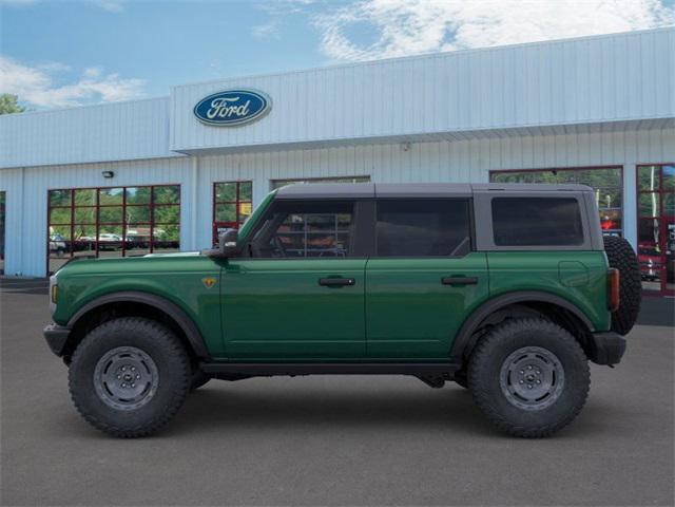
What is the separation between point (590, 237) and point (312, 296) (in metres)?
2.23

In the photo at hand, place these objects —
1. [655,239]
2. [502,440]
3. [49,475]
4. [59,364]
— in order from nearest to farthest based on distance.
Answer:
[49,475] → [502,440] → [59,364] → [655,239]

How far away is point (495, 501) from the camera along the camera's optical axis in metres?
3.61

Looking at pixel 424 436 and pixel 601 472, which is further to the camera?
pixel 424 436

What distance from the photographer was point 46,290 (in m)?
19.0

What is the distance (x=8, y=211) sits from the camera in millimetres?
26109

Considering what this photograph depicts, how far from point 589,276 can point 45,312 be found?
38.7 ft

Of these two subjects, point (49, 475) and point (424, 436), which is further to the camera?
point (424, 436)

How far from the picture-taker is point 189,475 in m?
4.02

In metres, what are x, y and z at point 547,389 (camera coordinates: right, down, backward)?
(1.61, 1.03, -4.85)

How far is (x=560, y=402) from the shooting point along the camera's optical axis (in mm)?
4801

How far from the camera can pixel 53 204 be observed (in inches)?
992

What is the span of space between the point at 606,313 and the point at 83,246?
23139 millimetres

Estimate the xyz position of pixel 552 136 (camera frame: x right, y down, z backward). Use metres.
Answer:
(5.92, -3.22, -17.55)

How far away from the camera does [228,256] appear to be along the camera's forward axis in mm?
4922

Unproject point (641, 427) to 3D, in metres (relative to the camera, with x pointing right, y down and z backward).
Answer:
(2.44, 1.39, -5.11)

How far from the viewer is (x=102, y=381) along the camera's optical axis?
4.88 metres

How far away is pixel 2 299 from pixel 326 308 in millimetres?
13920

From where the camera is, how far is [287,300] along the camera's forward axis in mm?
4875

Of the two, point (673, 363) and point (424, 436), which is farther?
point (673, 363)

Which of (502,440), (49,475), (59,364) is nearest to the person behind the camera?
(49,475)

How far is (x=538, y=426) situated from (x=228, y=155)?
17.9 metres

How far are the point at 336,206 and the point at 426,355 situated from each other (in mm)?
1366
